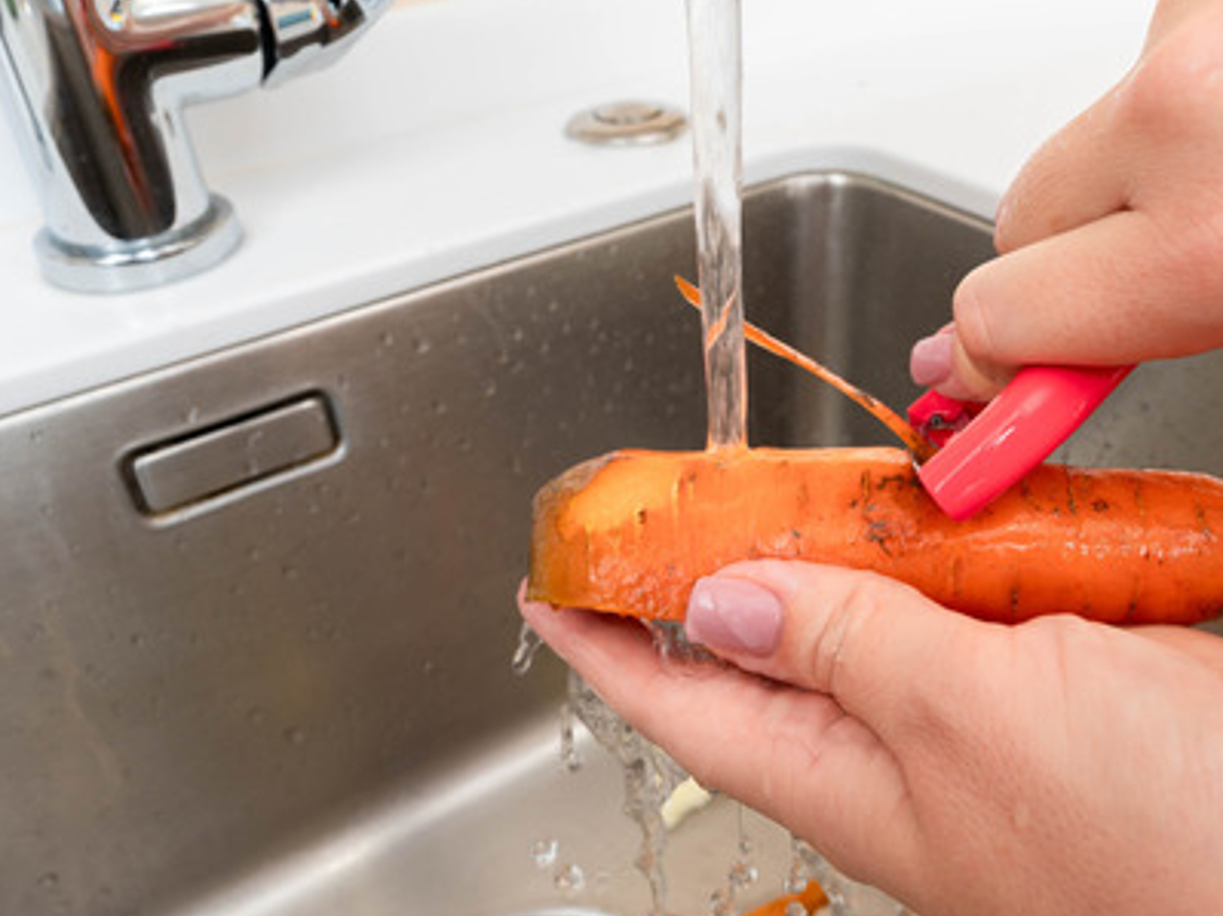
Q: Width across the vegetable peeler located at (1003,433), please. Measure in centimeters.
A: Around 1.6 cm, I'd say.
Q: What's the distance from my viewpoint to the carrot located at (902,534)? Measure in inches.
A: Roughly 11.5 in from the viewpoint.
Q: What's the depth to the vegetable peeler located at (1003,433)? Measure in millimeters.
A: The camera is 254 mm from the vegetable peeler located at (1003,433).
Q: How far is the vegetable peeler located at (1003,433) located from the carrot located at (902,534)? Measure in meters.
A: I get 0.046 m.
